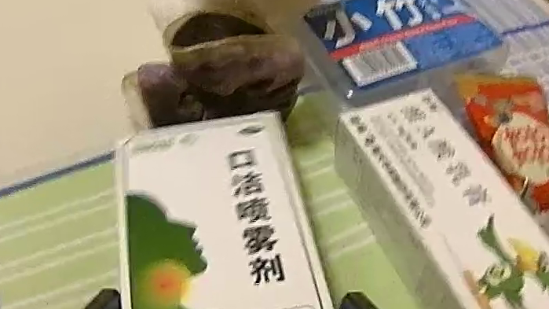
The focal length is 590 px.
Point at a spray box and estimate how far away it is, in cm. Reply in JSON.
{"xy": [239, 283], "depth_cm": 15.2}
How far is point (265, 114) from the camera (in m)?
0.195
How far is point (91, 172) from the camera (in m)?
0.223
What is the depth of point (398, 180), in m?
0.183
